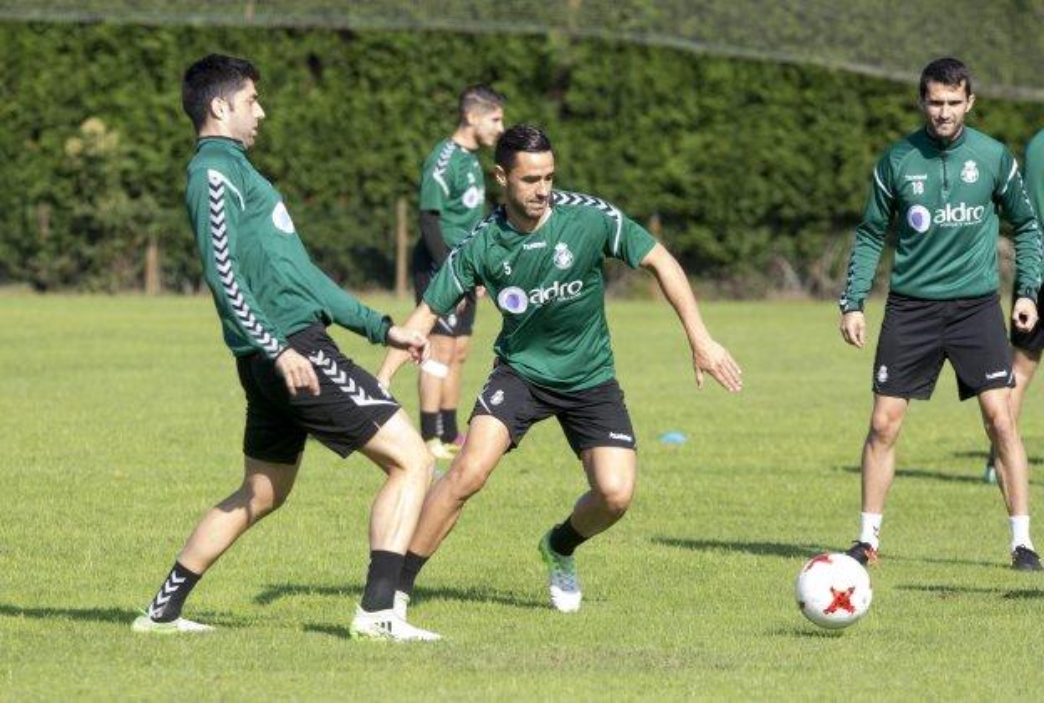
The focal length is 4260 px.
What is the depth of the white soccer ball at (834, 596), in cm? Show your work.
Opposite edges: (795, 591), (873, 591)
True size ≈ 30.0 cm
Apparent size = 873 - 795 = 78 px
Depth = focal length * true size / apparent size = 4260 * 30.0 / 78 = 1638.5 cm
